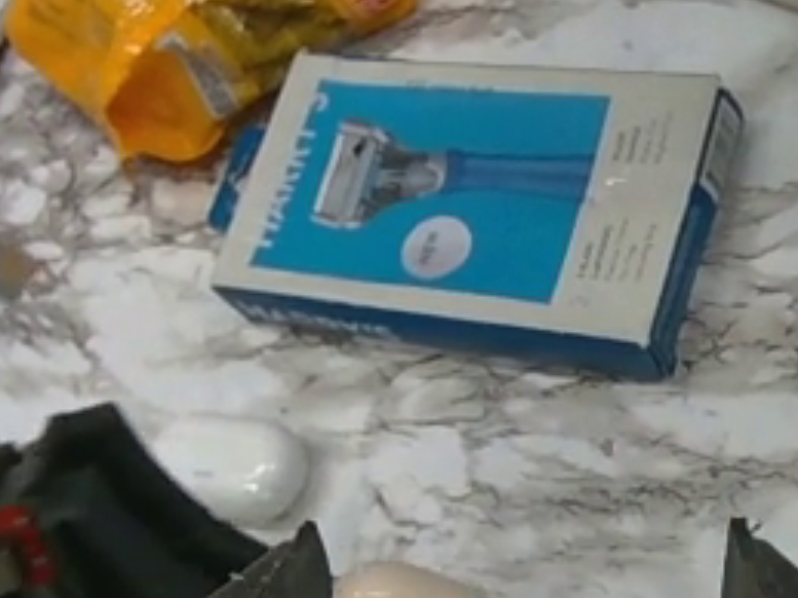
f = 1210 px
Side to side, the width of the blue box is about 11.6 centimetres.
